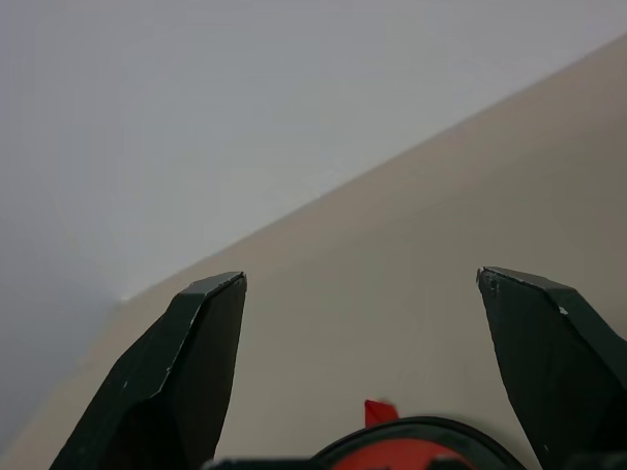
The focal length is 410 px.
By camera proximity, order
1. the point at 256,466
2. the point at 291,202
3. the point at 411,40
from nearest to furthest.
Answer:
the point at 256,466
the point at 411,40
the point at 291,202

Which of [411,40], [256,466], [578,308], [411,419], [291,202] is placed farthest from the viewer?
[291,202]

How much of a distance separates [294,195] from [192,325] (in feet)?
1.90

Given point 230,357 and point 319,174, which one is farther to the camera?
point 319,174

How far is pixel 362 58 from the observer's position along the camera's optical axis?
1.678 feet

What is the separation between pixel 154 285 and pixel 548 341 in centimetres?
79.9

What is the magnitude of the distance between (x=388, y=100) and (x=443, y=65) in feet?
0.26

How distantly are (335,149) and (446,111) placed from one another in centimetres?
15.7

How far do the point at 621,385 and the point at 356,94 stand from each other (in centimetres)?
52.4

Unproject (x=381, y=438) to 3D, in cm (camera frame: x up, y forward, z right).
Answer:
(-11.7, 23.1, 3.9)

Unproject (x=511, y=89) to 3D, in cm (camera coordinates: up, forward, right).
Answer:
(18.4, 51.3, 25.0)

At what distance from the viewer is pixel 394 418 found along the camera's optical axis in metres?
0.25

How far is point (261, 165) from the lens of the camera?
61.8cm

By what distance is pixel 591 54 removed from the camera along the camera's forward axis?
0.49 meters

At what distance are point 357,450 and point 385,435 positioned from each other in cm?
1.8

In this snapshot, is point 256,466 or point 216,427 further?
point 216,427

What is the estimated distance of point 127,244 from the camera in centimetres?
74.7

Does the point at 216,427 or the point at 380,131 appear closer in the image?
the point at 216,427

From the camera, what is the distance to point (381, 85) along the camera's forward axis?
528 mm

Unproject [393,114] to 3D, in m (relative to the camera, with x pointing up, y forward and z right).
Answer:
(0.162, 0.548, 0.107)

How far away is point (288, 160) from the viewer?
1.994 ft

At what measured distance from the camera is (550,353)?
72 millimetres

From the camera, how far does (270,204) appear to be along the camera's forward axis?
656mm
